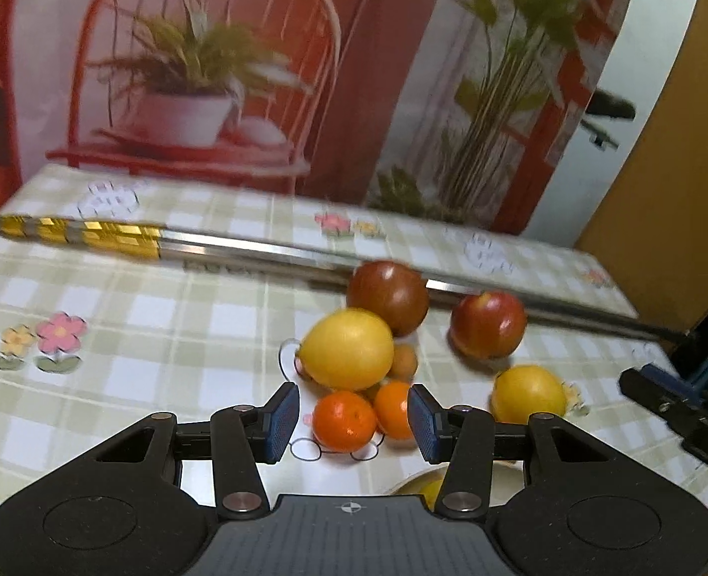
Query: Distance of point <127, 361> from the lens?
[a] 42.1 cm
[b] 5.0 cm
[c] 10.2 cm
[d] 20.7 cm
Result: d
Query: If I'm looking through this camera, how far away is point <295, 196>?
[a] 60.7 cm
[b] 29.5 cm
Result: a
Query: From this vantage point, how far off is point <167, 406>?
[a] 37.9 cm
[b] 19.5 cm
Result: b
